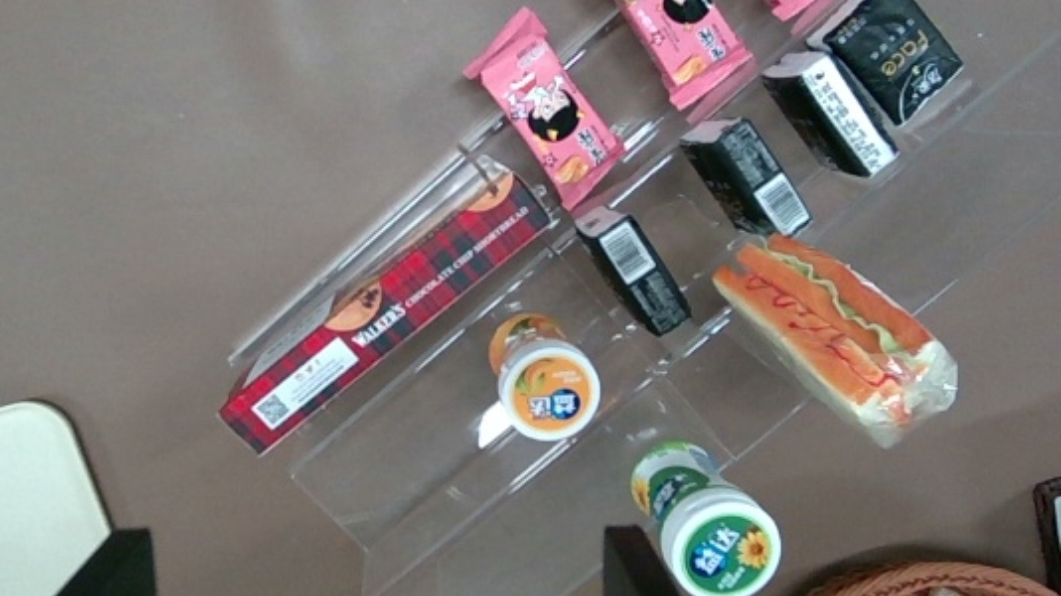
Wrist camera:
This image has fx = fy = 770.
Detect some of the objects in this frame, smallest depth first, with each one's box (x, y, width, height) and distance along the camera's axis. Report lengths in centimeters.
1. packaged hot dog: [713, 234, 245, 213]; 35.2 cm
2. white orange-labeled jar: [489, 314, 111, 127]; 42.5 cm
3. small black box: [682, 119, 131, 115]; 42.6 cm
4. small black box: [763, 52, 135, 125]; 42.6 cm
5. small black box: [576, 207, 113, 129]; 43.4 cm
6. red plaid cookie box: [221, 173, 329, 282]; 47.5 cm
7. pink snack packet: [463, 8, 161, 203]; 49.1 cm

